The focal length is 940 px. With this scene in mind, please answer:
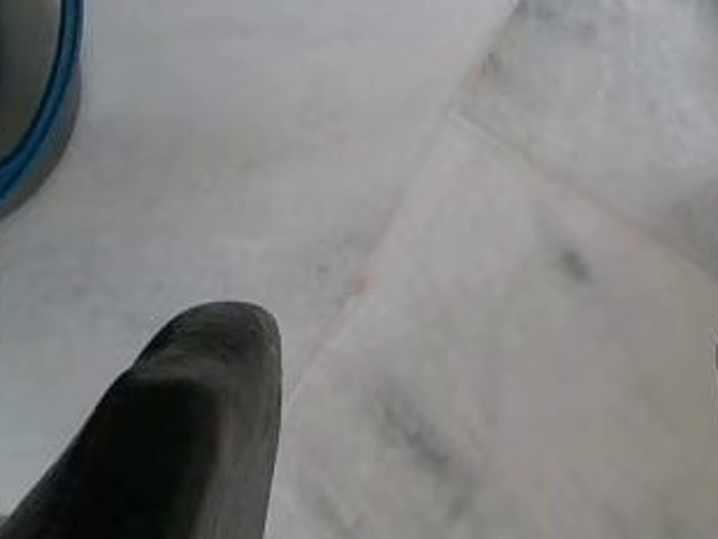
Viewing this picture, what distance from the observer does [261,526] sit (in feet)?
0.309

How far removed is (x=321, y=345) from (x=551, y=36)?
27.4 cm

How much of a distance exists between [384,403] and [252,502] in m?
0.573

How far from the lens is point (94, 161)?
2.118 feet

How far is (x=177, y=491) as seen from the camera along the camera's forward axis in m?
0.063

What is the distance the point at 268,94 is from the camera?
0.655 m

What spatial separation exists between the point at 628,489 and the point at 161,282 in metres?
0.358

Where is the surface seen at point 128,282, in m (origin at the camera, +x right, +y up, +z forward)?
(-0.157, -0.010, 0.645)

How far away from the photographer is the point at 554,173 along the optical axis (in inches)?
26.17

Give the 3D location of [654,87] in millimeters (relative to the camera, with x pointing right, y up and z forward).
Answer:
(212, 130, 669)

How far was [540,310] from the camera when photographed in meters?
0.661

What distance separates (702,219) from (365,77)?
261 mm

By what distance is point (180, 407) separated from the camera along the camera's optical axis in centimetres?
7.0

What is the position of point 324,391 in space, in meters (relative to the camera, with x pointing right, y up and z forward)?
(-0.024, -0.086, 0.652)

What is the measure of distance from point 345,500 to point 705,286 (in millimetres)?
297

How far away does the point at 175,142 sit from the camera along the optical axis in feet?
2.132

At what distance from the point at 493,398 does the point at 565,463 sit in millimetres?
69

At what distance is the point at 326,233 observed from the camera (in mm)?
655
